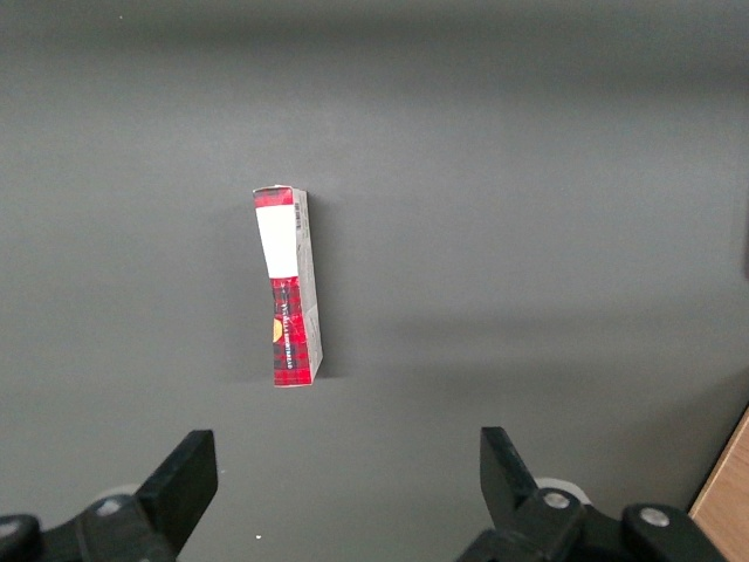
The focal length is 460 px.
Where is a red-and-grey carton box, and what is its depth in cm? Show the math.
Pixel: (287, 287)
Opposite edges: (278, 185), (301, 385)
Size in pixels = √((301 − 278)² + (385 − 185)²) = 201 px
Real size ≈ 21.0 cm
Depth = focal length × real size / size in pixels = 460 × 21.0 / 201 = 48.1 cm
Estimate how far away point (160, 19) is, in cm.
48.8
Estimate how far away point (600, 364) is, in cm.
56.0
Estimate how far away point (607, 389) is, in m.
0.567
